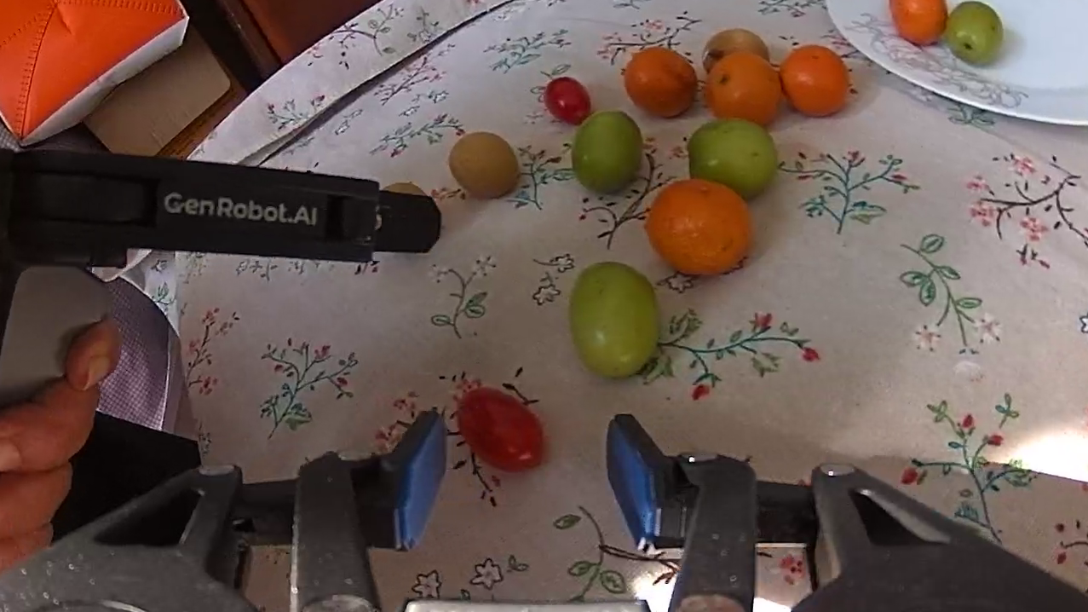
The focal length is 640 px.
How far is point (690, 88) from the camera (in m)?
0.260
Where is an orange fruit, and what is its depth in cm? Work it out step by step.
Location: (694, 222)
Edge pixels: (645, 227), (751, 227)
Size in the image = 751 - 645 = 106 px
Physical size ≈ 3.5 cm
Depth = focal length · physical size / size in the image = 640 · 3.5 / 106 = 21.1 cm
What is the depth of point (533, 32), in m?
0.368
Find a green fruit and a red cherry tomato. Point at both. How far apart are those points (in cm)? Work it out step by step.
Green fruit: at (614, 314), depth ≈ 18.6 cm
Red cherry tomato: at (500, 430), depth ≈ 18.4 cm
Offset across the image ≈ 4.8 cm
Depth offset = 18.6 - 18.4 = 0.2 cm
Straight-line distance = √(offset across the image² + depth offset²) = √(4.8² + 0.2²) = 4.8 cm
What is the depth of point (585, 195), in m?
0.257
